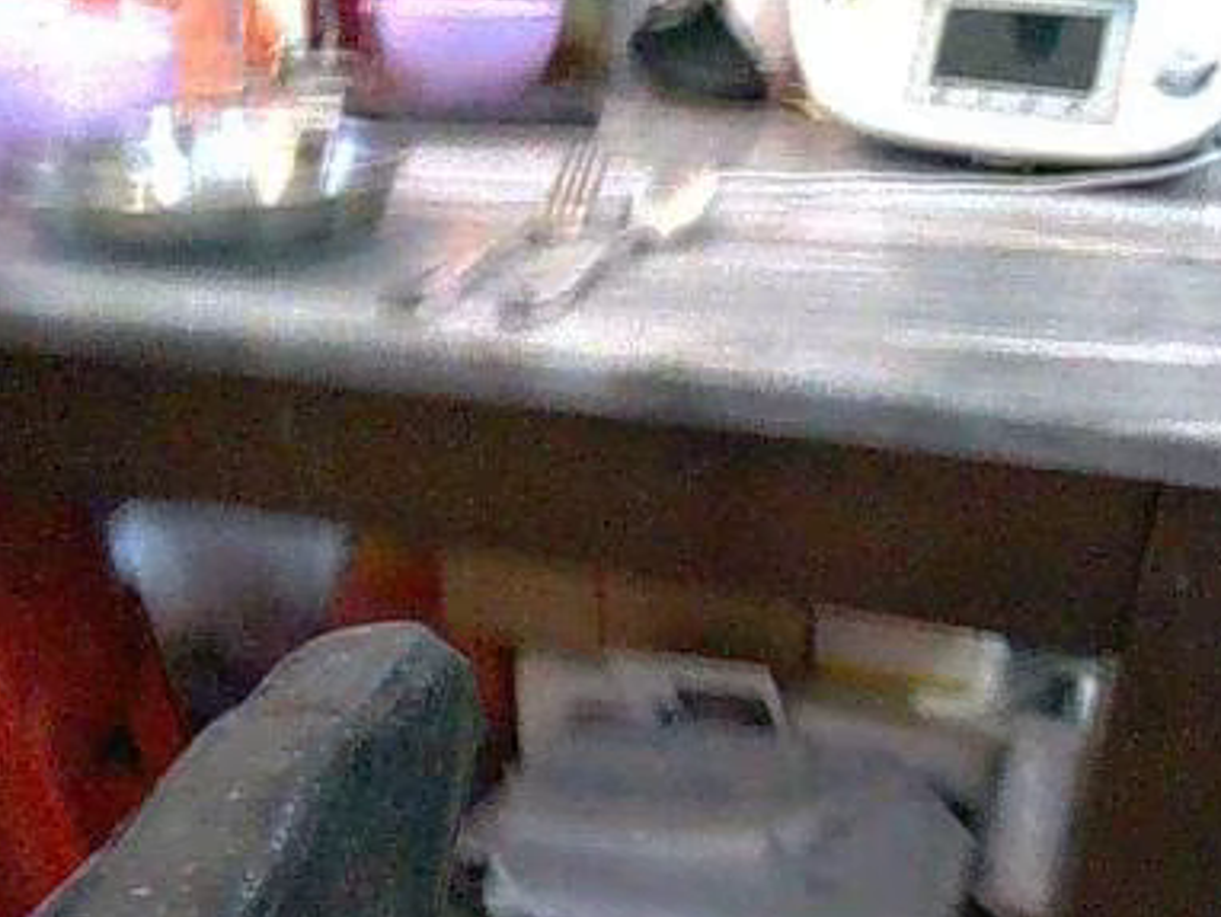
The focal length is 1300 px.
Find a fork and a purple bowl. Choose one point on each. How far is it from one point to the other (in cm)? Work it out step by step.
Fork: at (557, 218), depth ≈ 57.3 cm
Purple bowl: at (468, 43), depth ≈ 86.4 cm
Difference in the image plane ≈ 23.3 cm
Depth difference = 86.4 - 57.3 = 29.1 cm
Distance = sqrt(difference in the image plane^2 + depth difference^2) = sqrt(23.3^2 + 29.1^2) = 37.3 cm
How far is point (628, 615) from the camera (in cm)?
103.1
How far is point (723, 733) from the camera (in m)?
1.011
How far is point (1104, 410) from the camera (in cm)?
39.7
